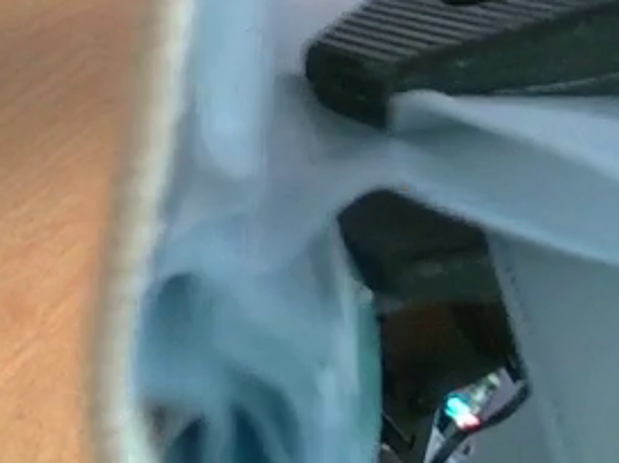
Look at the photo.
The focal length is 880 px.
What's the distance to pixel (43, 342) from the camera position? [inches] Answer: 14.6 inches
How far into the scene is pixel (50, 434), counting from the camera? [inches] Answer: 13.8 inches
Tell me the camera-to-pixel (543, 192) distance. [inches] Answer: 3.2 inches
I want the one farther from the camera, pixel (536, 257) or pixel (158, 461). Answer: pixel (536, 257)
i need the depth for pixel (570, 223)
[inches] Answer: 3.3 inches
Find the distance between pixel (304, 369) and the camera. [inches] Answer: 2.8 inches
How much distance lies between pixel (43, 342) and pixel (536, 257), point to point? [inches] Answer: 12.5 inches
